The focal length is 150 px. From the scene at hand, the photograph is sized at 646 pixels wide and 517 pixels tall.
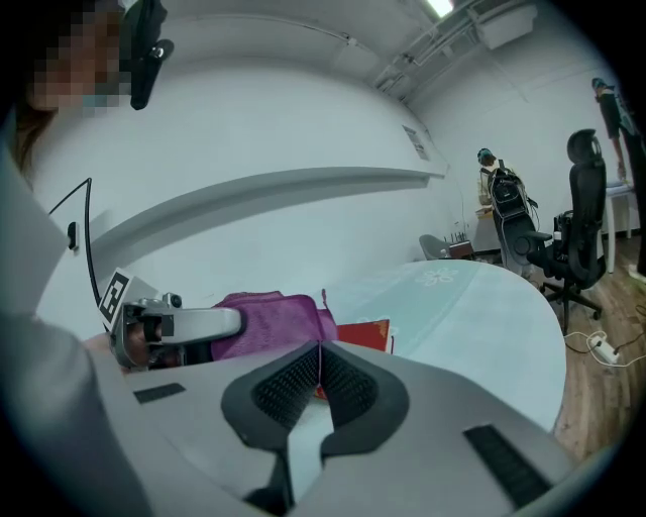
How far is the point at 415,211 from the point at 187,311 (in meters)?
1.972

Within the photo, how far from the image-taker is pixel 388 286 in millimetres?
609

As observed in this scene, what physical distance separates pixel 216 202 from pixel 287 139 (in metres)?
0.567

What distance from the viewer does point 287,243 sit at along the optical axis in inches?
35.20

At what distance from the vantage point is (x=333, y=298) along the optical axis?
0.730 meters

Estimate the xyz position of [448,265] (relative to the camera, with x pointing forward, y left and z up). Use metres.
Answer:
(0.533, -0.526, -0.012)

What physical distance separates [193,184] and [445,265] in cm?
120.3

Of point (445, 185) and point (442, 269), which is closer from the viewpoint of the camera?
point (442, 269)

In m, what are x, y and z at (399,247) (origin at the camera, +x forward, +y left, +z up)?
(1.343, -0.718, 0.134)

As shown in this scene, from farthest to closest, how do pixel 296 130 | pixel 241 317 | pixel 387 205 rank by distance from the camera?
pixel 387 205 → pixel 296 130 → pixel 241 317

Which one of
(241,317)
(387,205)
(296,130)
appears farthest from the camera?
(387,205)

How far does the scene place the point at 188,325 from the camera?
0.327 ft

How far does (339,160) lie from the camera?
3.068 feet

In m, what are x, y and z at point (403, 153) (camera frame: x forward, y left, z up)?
(1.340, -0.873, 1.176)

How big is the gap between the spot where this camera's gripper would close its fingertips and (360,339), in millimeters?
220

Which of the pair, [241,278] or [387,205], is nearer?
[241,278]

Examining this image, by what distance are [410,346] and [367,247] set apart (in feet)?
3.175

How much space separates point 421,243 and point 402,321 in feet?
3.594

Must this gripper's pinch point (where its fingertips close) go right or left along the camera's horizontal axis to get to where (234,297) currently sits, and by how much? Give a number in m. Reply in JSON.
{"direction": "left", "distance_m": 0.085}

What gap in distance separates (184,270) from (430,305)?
105.9 centimetres

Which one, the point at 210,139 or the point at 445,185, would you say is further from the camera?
the point at 445,185

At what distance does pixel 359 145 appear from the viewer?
41.25 inches

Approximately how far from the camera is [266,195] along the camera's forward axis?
0.861 meters

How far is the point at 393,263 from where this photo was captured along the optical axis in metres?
1.287

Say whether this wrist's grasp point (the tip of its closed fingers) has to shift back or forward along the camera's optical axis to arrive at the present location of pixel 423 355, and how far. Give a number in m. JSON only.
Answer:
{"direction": "forward", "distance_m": 0.117}

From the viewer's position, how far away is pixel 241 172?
2.154 ft

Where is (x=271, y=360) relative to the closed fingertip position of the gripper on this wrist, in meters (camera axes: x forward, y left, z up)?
(-0.033, 0.022, -0.002)
